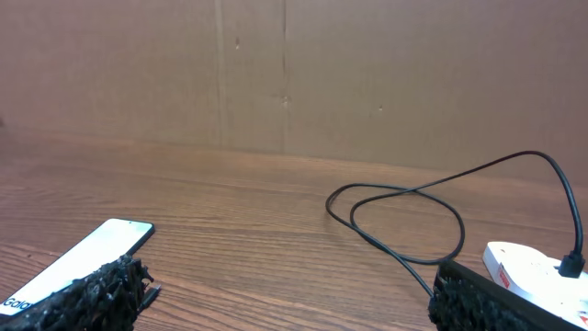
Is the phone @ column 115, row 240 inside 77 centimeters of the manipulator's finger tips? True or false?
True.
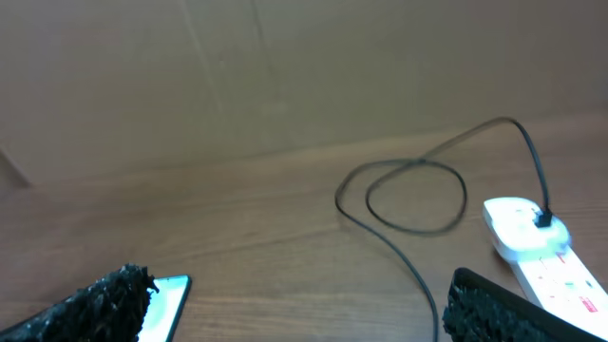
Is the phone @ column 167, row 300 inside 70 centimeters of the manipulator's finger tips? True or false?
True.
